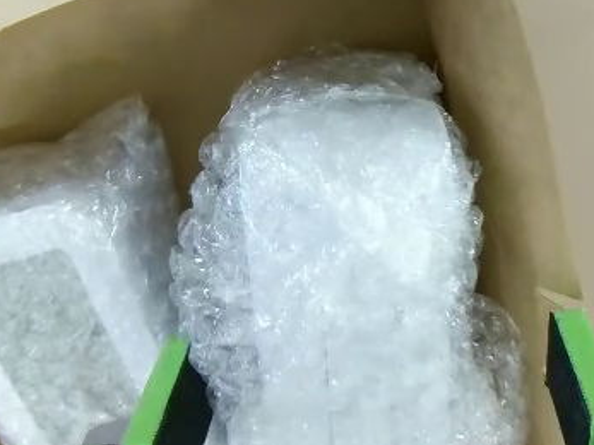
range offset the spot at pixel 71,319 behind the spot at pixel 420,267 - 1.5 inches.
the spot at pixel 488,384 camera range - 5.5 inches.
the cardboard box @ 483,36 z-depth - 5.0 inches.
the spot at pixel 185,113 distance from lens - 7.7 inches.
far object the spot at pixel 12,368 vs the spot at pixel 433,261 - The spot at pixel 12,368.
